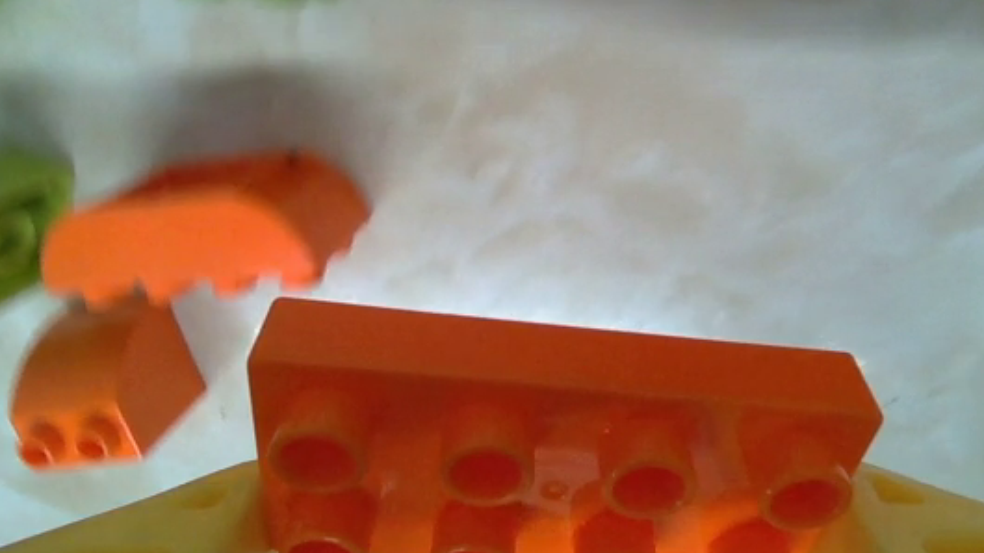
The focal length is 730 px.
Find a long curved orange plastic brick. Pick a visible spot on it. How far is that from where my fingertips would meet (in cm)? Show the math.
Where the fingertips would meet: pixel (539, 500), depth ~ 9.3 cm
Long curved orange plastic brick: pixel (234, 221), depth ~ 14.3 cm
Forward = object depth - fingertip depth = 14.3 - 9.3 = 5.0 cm
Right of the fingertips ~ -6.0 cm
Down from the fingertips ~ -3.6 cm
Distance = sqrt(forward**2 + right**2 + down**2) = sqrt(5.0**2 + (-6.0)**2 + (-3.6)**2) = 8.6 cm
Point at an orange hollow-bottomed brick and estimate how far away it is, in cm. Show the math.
Position in the image: (483, 450)
Opposite edges: (257, 435), (848, 493)
Span in pixels = sqrt((848 - 257)**2 + (493 - 435)**2) = 594 px
Physical span ~ 6.0 cm
Distance = focal length * physical span / span in pixels = 730 * 6.0 / 594 = 7.4 cm
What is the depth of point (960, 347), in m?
0.166
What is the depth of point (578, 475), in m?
0.077
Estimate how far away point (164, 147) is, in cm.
17.5
